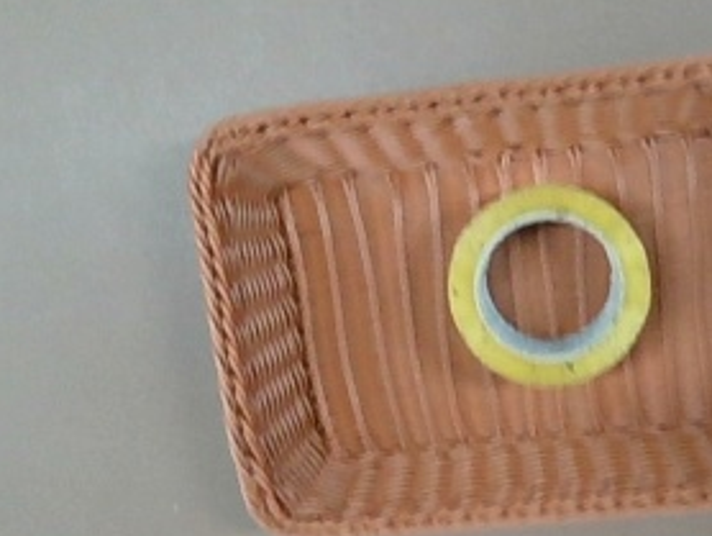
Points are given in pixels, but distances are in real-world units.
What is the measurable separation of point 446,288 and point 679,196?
0.151 metres

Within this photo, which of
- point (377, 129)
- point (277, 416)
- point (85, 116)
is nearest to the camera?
point (377, 129)

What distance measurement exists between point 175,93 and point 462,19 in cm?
18.0

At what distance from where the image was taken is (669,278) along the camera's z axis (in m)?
0.584

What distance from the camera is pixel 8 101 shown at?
652 millimetres

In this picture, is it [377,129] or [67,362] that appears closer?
[377,129]

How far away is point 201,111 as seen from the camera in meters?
0.631

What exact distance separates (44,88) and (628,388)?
1.322 feet

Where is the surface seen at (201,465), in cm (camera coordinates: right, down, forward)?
(-9.8, 12.8, 65.0)

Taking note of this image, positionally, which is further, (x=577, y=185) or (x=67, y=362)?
(x=67, y=362)

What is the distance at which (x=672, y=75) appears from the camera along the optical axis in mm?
521

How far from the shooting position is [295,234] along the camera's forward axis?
0.624m

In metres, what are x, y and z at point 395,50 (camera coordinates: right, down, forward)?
(0.025, -0.129, 0.606)

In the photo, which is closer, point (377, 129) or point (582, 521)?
point (377, 129)

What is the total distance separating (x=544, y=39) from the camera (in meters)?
0.589

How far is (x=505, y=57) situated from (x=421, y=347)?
7.15 inches

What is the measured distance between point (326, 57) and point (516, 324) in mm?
196

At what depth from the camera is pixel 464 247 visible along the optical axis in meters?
0.553

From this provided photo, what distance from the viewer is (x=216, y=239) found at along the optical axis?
57.3 centimetres

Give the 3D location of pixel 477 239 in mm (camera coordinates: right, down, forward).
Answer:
(68, -15, 550)

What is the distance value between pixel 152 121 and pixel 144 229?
66 millimetres

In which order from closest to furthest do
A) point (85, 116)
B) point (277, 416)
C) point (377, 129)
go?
point (377, 129)
point (277, 416)
point (85, 116)

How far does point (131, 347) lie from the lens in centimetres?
65.1
